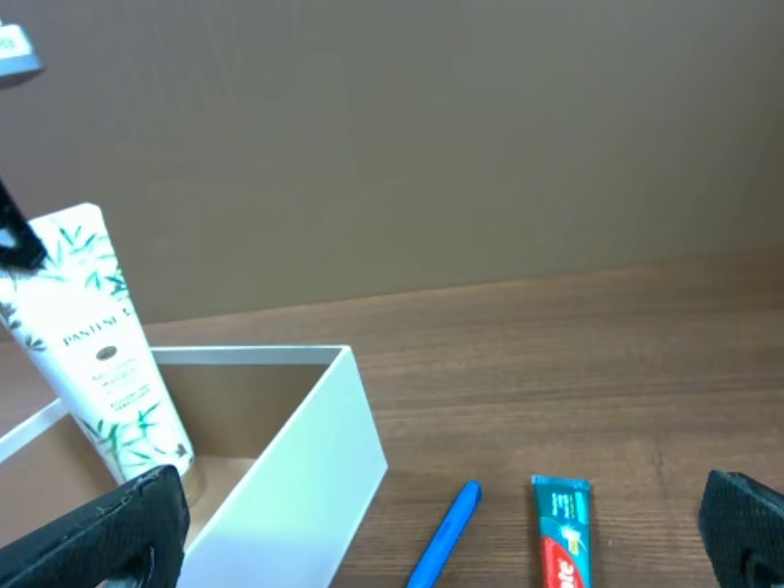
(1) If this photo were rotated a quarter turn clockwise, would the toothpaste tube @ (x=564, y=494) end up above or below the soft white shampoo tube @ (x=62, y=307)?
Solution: below
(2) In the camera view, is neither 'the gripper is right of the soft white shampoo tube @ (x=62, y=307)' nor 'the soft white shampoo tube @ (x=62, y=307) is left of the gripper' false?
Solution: yes
